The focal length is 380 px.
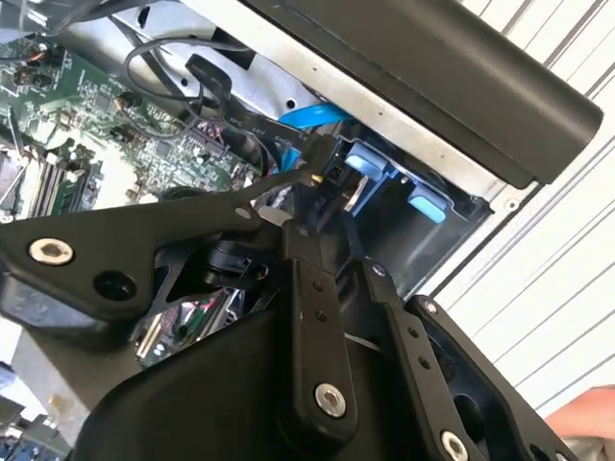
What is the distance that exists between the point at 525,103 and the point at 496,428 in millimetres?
106

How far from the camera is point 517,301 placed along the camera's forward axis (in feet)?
1.13

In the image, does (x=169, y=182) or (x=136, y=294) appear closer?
(x=136, y=294)

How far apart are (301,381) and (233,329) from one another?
0.82 inches

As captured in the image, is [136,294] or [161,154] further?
[161,154]

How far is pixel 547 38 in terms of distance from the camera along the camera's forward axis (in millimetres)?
254

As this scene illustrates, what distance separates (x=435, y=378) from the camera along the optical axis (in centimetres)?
8.2

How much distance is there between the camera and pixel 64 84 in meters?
0.31

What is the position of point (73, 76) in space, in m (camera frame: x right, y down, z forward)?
(-0.187, -0.123, 0.302)

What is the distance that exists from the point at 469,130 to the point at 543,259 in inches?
9.64

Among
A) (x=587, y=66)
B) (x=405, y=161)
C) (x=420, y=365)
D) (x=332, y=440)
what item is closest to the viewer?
(x=332, y=440)

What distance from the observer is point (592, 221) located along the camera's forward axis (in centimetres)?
30.2

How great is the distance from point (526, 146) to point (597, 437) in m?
0.55

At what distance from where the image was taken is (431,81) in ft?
0.43

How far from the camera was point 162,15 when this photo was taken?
0.654 feet

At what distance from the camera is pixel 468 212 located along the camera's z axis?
0.16m

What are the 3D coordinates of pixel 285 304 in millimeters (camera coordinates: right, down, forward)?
(-5, 18, 90)

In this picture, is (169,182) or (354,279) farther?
(169,182)

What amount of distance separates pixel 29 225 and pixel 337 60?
4.16 inches

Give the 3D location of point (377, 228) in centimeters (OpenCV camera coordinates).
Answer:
(4.2, 0.0, 22.6)

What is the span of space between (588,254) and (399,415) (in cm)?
32.2

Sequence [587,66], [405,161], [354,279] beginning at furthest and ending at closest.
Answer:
[587,66] > [405,161] > [354,279]

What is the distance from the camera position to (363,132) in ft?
0.52
